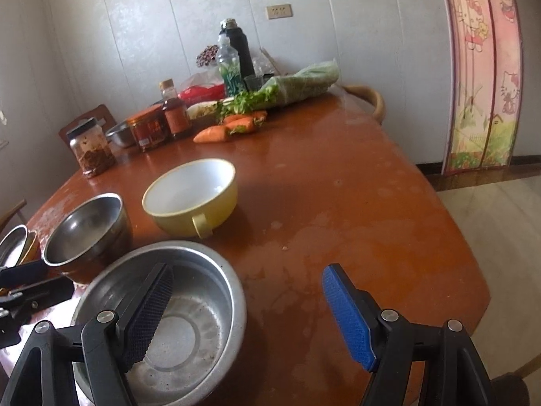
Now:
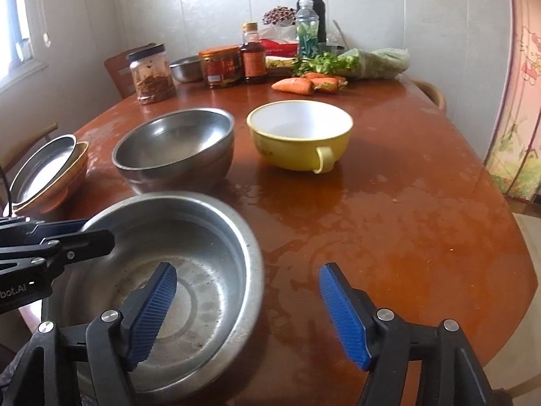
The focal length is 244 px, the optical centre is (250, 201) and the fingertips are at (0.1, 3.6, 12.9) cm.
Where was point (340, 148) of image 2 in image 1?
[224, 207]
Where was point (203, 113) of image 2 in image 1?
[107, 199]
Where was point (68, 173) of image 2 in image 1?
[25, 261]
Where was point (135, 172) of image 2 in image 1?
[62, 266]
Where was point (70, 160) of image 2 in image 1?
[24, 250]
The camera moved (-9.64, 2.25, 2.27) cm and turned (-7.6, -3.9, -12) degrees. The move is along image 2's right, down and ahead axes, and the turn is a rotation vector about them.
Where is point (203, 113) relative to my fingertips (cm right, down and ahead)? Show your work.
Same point in image 1: (107, 199)
Lens distortion: too large to triangulate
Depth ≈ 23.8 cm
Right of the camera ≈ -4.9 cm
Down from the camera ≈ -9.2 cm
From the fingertips = (right, down, depth) - fingertips = (-4.9, -9.2, 23.8) - (0.1, 3.6, 12.9) = (-5.0, -12.8, 10.9) cm
Between the fingers? no
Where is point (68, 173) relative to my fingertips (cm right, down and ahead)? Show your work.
Same point in image 1: (25, 261)
Lens distortion: too large to triangulate
Depth ≈ 22.3 cm
Right of the camera ≈ -21.1 cm
Down from the camera ≈ -3.2 cm
From the fingertips = (right, down, depth) - fingertips = (-21.1, -3.2, 22.3) - (0.1, 3.6, 12.9) = (-21.2, -6.8, 9.4) cm
Between the fingers? no
